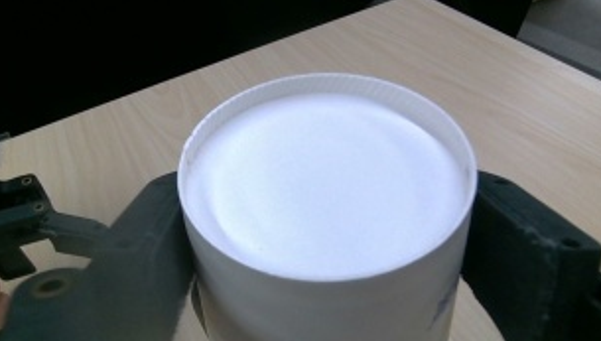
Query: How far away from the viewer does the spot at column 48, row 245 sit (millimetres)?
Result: 307
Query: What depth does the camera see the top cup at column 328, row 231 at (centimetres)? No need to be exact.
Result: 7
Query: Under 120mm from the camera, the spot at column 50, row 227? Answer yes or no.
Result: No.
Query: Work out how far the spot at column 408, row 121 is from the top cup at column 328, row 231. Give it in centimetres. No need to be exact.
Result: 3
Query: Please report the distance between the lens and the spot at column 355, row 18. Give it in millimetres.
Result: 511
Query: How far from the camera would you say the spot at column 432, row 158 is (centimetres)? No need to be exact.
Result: 8
